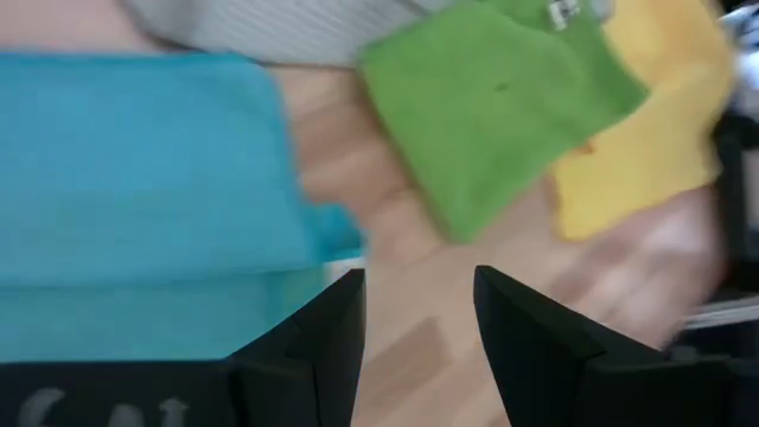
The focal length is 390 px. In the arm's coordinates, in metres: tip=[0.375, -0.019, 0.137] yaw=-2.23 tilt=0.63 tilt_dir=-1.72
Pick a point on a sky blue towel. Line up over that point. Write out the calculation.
Sky blue towel: pixel (164, 233)
Spot straight below the gripper: (278, 240)
Error right in the picture ≈ -0.058 m
Error up in the picture ≈ 0.007 m
Picture right, in the arm's axes = (cos(yaw), sin(yaw)) = (cos(-2.23), sin(-2.23)) = (-0.612, -0.790)
Picture up, in the arm's axes = (-sin(yaw), cos(yaw)) = (0.790, -0.612)
Move = error right × picture right + error up × picture up = -0.058 × (-0.612, -0.790) + 0.007 × (0.790, -0.612) = (0.041, 0.042) m
New position = tip + move = (0.375, -0.019) + (0.041, 0.042) = (0.416, 0.023) m
Distance to move = √(0.041² + 0.042²) = 0.059 m
Lined up already (within 0.02 m)? 0.059 ≥ 0.02, so no
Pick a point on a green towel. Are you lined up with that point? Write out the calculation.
Green towel: pixel (496, 88)
Spot straight below the gripper: (278, 240)
Error right in the picture ≈ 0.152 m
Error up in the picture ≈ 0.101 m
Picture right, in the arm's axes = (cos(yaw), sin(yaw)) = (cos(-2.23), sin(-2.23)) = (-0.612, -0.790)
Picture up, in the arm's axes = (-sin(yaw), cos(yaw)) = (0.790, -0.612)
Move = error right × picture right + error up × picture up = 0.152 × (-0.612, -0.790) + 0.101 × (0.790, -0.612) = (-0.013, -0.182) m
New position = tip + move = (0.375, -0.019) + (-0.013, -0.182) = (0.362, -0.201) m
Distance to move = √((-0.013)² + (-0.182)²) = 0.182 m
Lined up (within 0.02 m)? 0.182 ≥ 0.02, so no
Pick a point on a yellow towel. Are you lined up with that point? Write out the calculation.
Yellow towel: pixel (646, 160)
Spot straight below the gripper: (278, 240)
Error right in the picture ≈ 0.395 m
Error up in the picture ≈ 0.061 m
Picture right, in the arm's axes = (cos(yaw), sin(yaw)) = (cos(-2.23), sin(-2.23)) = (-0.612, -0.790)
Picture up, in the arm's axes = (-sin(yaw), cos(yaw)) = (0.790, -0.612)
Move = error right × picture right + error up × picture up = 0.395 × (-0.612, -0.790) + 0.061 × (0.790, -0.612) = (-0.194, -0.349) m
New position = tip + move = (0.375, -0.019) + (-0.194, -0.349) = (0.181, -0.368) m
Distance to move = √((-0.194)² + (-0.349)²) = 0.399 m
Lined up (within 0.02 m)? 0.399 ≥ 0.02, so no
